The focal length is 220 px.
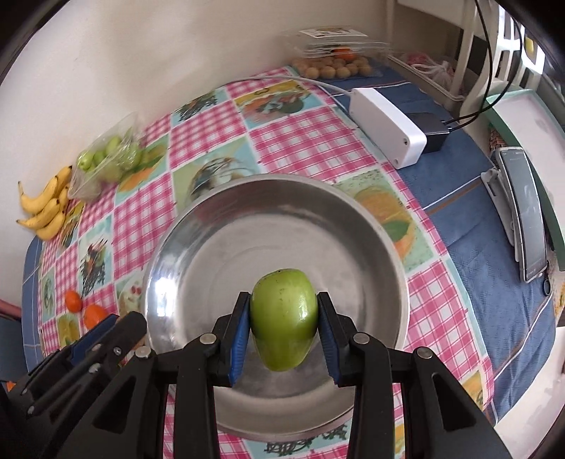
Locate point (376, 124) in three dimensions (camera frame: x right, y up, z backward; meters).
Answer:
(0.112, 0.139, -0.210)

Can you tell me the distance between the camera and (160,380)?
6.1 cm

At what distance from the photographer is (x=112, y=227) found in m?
0.263

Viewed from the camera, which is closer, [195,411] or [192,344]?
[195,411]

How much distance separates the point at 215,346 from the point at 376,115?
0.265 metres

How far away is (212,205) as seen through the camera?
0.205m

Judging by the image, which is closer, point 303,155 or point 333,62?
point 303,155

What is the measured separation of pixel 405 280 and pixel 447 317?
0.247ft

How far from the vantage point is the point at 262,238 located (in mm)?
211

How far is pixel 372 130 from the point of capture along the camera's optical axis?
222 millimetres

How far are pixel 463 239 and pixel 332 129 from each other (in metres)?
0.208

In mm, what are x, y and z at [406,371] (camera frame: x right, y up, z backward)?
(48, -50, -63)

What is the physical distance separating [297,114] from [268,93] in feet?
0.307

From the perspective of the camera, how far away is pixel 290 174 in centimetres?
19.3

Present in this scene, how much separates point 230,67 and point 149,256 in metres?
0.380

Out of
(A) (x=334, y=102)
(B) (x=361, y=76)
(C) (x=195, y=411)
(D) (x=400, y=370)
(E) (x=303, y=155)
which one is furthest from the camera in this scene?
(B) (x=361, y=76)

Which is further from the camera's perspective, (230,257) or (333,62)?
(333,62)

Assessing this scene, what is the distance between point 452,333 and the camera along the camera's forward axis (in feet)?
0.469

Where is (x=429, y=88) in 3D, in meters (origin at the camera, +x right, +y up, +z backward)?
(0.289, 0.300, -0.265)

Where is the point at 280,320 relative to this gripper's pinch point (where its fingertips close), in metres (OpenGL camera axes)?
(-0.002, 0.001, 0.033)

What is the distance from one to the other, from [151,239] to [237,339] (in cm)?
21.8

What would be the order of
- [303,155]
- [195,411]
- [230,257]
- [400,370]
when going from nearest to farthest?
[195,411] → [400,370] → [230,257] → [303,155]

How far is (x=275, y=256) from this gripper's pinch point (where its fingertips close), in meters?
0.078

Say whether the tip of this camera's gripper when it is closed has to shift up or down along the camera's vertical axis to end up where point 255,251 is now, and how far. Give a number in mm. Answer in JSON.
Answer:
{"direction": "up", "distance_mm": 28}

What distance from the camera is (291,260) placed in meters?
0.199

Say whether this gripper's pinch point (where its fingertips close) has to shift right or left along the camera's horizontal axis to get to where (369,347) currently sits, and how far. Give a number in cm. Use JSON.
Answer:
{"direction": "right", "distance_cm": 3.2}

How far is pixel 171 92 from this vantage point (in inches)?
12.44
